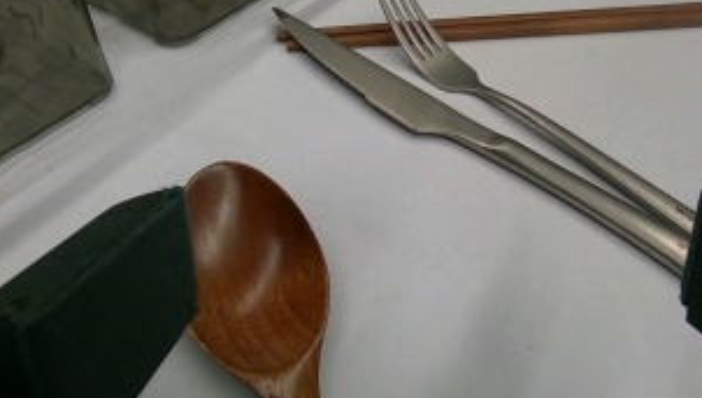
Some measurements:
### Is it the point at (270, 101) or the knife handle at (598, 201) that's closer to the camera?
the knife handle at (598, 201)

### Identify the one closer to the camera: the point at (475, 203) or the wooden spoon at (254, 271).
the wooden spoon at (254, 271)

### In the actual world, the wooden spoon at (254, 271) is how far from the knife handle at (598, 201), in centimetres?
12.2 cm

### Could you check if the point at (468, 129) is closer to the camera than 40 cm? (Y/N)
Y

### Give the depth of the point at (677, 108) relative to the camera. Answer in centimetres.
22.0 cm

### Give the 3D distance separating the point at (468, 129) and the point at (598, 238). Answer in centimetres.
6.4 cm

### Work out how far the point at (677, 108) is from the point at (621, 352). Answer in centimetres.
13.5 cm

### Of the point at (621, 352) and the point at (101, 322), which has the smaller depth?
the point at (101, 322)

